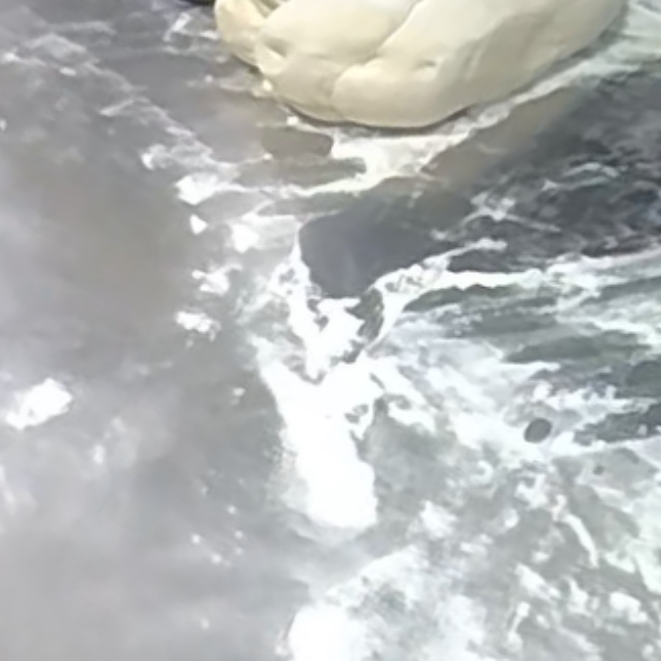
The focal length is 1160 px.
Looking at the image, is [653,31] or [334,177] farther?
[653,31]

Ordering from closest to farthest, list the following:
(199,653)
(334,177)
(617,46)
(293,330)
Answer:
(199,653), (293,330), (334,177), (617,46)

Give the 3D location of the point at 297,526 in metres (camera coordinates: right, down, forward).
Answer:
(-0.014, 0.082, 0.494)

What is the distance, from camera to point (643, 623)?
1.531 feet

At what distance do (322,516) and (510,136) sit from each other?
0.949ft

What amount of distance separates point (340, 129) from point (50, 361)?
9.30 inches

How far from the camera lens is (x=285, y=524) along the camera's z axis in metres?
0.495

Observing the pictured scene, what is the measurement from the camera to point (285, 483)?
50.8cm

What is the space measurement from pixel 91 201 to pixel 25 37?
0.611ft

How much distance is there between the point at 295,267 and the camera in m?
0.600

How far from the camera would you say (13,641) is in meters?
0.457

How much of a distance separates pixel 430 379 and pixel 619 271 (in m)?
0.122

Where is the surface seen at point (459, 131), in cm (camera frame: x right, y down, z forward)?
(7.3, -11.5, 67.9)

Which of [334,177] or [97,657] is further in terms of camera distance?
[334,177]

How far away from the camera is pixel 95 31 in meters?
0.754

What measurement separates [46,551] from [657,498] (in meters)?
0.255

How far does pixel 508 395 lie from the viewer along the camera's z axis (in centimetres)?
54.1

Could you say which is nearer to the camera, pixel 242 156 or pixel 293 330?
pixel 293 330

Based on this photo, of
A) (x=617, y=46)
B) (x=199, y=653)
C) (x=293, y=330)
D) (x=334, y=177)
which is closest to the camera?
(x=199, y=653)

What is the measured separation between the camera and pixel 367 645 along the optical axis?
18.07 inches

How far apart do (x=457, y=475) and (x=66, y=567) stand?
17.0 cm

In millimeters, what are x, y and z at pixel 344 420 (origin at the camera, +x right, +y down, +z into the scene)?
(6, 40, 532)

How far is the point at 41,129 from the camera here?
0.687 meters
